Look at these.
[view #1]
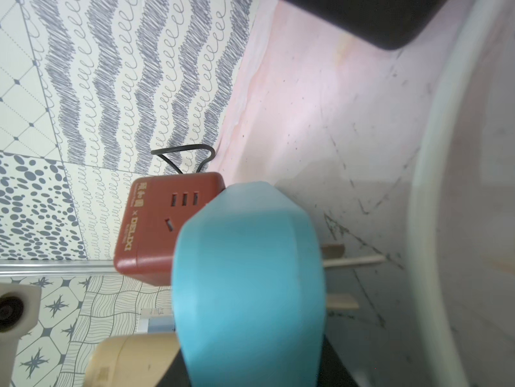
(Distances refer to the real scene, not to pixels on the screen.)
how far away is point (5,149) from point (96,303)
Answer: 45.2 cm
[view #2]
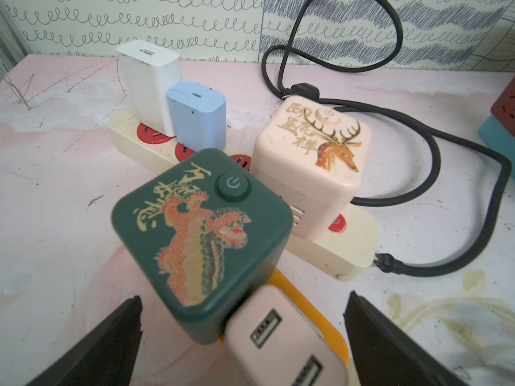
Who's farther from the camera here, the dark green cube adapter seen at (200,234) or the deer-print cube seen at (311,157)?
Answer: The deer-print cube
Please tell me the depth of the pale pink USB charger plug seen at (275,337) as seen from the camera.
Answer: 7.6 cm
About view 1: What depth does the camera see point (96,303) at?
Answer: 61.9 cm
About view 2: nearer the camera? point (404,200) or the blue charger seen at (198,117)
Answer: The blue charger seen at (198,117)
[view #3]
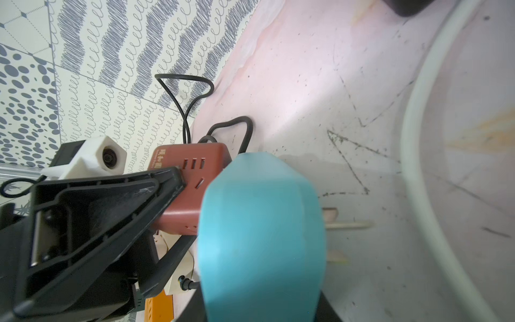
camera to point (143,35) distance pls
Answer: 34.0 cm
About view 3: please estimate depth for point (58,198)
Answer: 11.9 cm
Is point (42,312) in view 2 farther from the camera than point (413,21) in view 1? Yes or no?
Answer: Yes
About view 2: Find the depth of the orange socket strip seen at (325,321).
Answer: 12.1 cm
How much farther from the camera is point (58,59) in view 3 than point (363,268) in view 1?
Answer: 25.5 cm
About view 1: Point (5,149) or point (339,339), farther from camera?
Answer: Point (5,149)
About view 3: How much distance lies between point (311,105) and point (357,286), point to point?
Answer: 12.0 cm
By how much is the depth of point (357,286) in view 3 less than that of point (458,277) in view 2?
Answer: 8.2 cm
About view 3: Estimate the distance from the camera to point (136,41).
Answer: 34.4 cm
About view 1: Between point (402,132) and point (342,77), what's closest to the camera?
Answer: Point (402,132)
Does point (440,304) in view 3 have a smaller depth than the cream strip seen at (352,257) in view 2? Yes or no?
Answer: Yes
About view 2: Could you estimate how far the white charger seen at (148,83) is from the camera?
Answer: 15.6 cm
